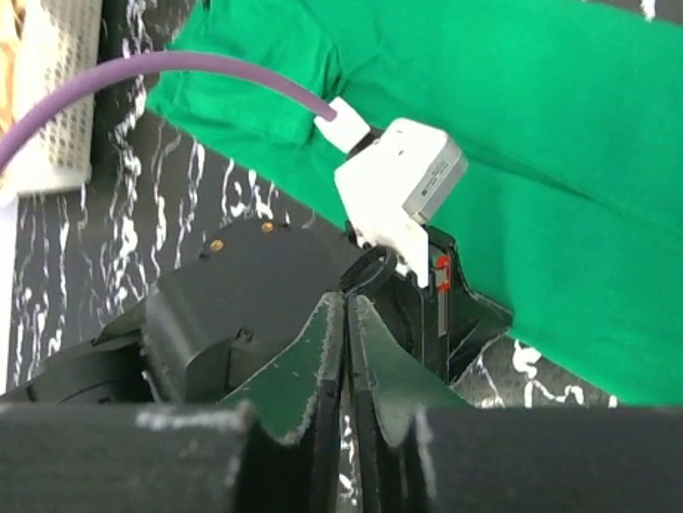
- From the camera, how far is the spot at [338, 55]?
- 475 millimeters
- Can you tell if the spot at [265, 57] is more than 1000 millimeters away from the camera? Reply YES or NO.
- NO
- Straight-line distance, the spot at [338, 55] to the spot at [354, 49]?
- 15 millimeters
- Need depth of the spot at [181, 18] from the camera.
- 613 millimeters
- Does the spot at [166, 192] fall at a range of less than 300 millimeters from the camera? Reply YES or NO.
- NO
